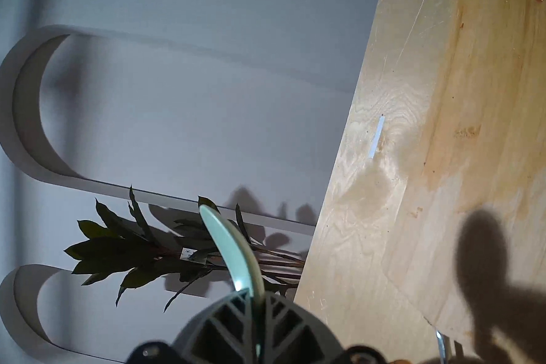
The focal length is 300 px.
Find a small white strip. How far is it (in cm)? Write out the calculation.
Pixel: (377, 135)
Opposite edges: (370, 158), (383, 115)
Size in the image = √((383 − 370)² + (158 − 115)²) = 45 px
True size ≈ 4.6 cm
Depth = focal length × true size ÷ size in the image = 300 × 4.6 ÷ 45 = 30.7 cm
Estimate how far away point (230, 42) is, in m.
1.34
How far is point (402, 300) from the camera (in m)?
0.21
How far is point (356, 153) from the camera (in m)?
0.34
